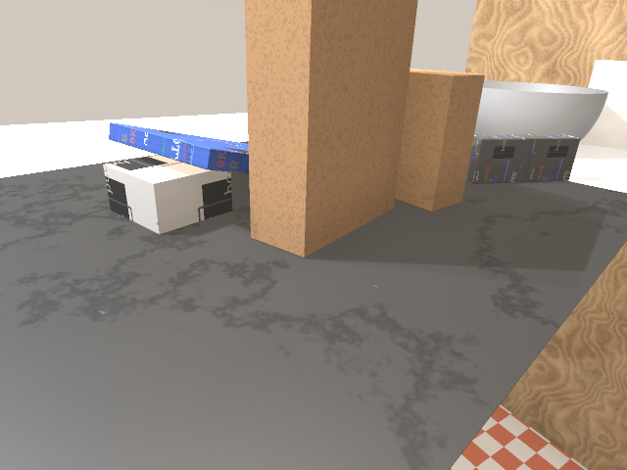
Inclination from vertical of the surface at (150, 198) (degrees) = 1
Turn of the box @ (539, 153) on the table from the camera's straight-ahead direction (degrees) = 77
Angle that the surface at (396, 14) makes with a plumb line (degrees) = 0
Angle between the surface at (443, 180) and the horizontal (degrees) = 90
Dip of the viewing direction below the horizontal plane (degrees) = 24
